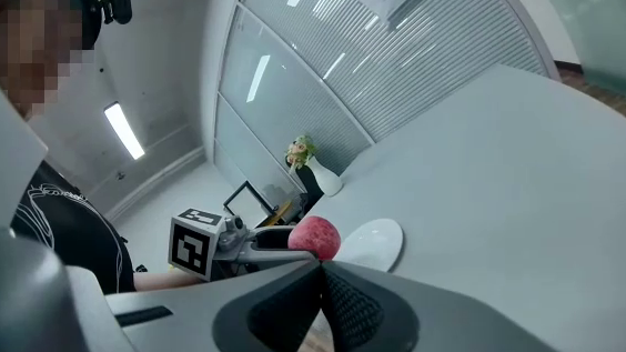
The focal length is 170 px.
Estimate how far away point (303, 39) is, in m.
0.951
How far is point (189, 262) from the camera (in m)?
0.160
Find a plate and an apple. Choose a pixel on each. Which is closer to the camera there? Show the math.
Plate: pixel (373, 243), depth ≈ 29.0 cm
Apple: pixel (316, 237), depth ≈ 20.7 cm
Comparison: 20.7 < 29.0
Answer: apple
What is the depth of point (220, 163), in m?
3.296
